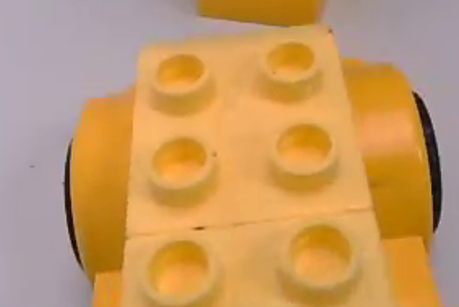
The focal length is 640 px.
- the pale-topped yellow block seen at (242, 119) width estimate (inches): 1.2
